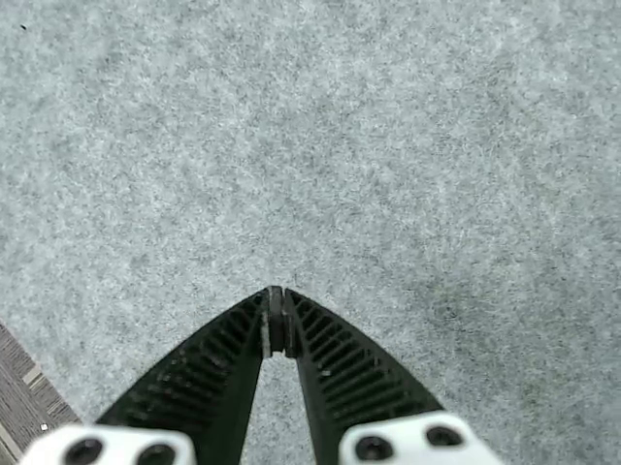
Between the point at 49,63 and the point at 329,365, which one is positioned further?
the point at 49,63

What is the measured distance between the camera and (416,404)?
0.09m

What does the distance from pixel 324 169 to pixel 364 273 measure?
5.2cm

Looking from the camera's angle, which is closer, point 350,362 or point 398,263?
point 350,362

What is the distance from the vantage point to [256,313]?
123 mm

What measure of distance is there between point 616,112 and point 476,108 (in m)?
0.06

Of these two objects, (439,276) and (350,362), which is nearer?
(350,362)

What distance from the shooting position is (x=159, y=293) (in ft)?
0.71

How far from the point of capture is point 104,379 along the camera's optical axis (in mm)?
223

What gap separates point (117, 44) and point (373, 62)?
124mm

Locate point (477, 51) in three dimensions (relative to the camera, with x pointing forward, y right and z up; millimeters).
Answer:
(192, 77, 76)

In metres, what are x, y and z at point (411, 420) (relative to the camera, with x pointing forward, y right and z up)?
(0.079, 0.020, -0.035)

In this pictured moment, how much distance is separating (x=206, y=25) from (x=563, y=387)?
0.23 metres

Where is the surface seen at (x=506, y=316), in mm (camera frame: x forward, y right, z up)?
(193, 90, -39)

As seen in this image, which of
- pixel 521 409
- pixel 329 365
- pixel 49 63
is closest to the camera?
pixel 329 365

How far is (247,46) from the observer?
20.8 cm

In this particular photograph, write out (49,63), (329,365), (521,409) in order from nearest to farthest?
(329,365), (521,409), (49,63)

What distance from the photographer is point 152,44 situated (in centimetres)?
21.5

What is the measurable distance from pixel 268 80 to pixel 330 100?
0.101 ft

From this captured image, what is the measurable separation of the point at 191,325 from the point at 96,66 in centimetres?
13.6

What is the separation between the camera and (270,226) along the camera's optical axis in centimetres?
20.8

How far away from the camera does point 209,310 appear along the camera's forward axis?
8.43 inches

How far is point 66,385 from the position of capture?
8.92 inches
